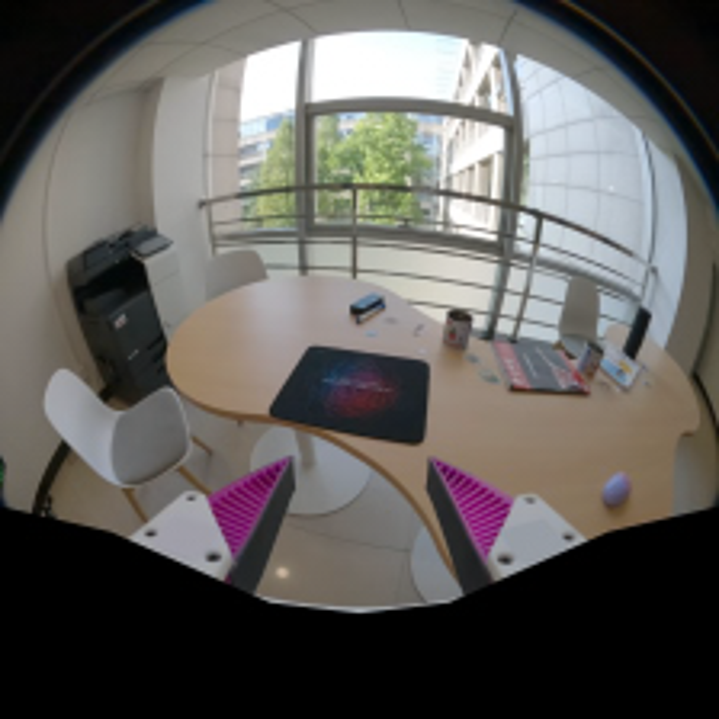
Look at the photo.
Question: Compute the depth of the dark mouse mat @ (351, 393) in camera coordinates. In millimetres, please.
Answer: 571 mm

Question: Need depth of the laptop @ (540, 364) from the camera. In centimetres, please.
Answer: 65.4 cm

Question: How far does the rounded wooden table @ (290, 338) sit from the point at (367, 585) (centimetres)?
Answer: 93.7 cm

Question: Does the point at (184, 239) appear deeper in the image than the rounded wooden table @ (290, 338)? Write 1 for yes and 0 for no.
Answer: 1

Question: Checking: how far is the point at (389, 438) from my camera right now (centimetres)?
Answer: 47.7 cm

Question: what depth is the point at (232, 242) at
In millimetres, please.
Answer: 2150 mm

